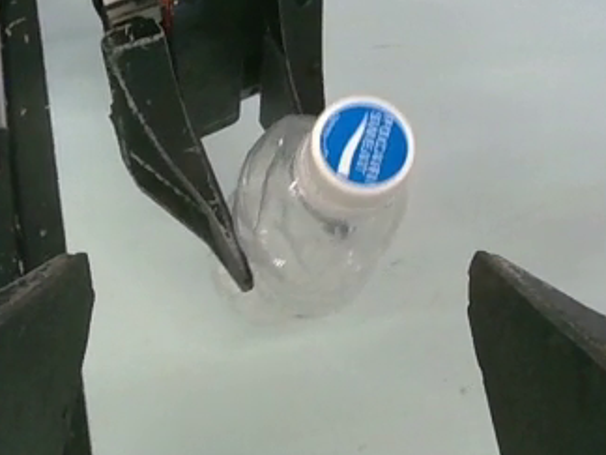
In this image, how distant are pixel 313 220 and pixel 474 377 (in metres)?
0.330

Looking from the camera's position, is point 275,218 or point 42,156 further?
point 42,156

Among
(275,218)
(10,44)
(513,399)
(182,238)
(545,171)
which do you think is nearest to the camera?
(513,399)

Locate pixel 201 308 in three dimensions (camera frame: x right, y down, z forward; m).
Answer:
(-0.070, 0.054, 0.502)

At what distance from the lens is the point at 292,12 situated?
282 millimetres

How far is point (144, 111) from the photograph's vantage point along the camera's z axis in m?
0.273

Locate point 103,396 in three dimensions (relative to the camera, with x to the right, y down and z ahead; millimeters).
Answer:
(-124, 104, 456)

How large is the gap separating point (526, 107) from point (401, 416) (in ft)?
1.105

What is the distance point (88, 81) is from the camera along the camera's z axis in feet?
1.931

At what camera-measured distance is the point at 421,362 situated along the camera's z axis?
516mm

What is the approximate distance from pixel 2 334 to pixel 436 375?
1.446 feet

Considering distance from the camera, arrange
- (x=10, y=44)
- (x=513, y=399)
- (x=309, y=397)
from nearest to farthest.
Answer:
(x=513, y=399) < (x=309, y=397) < (x=10, y=44)

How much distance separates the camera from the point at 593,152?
0.670 m

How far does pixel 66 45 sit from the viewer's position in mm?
605

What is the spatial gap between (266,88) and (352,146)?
5.74 inches

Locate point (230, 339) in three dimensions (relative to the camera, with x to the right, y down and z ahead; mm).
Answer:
(-49, 75, 494)

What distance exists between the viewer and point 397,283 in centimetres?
54.6

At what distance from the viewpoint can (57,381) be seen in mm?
126

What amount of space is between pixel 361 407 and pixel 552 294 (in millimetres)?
387

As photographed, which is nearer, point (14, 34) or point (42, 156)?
point (42, 156)

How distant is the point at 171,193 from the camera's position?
323 millimetres

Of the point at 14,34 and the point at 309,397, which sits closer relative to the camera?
the point at 309,397

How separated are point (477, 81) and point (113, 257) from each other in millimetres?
382
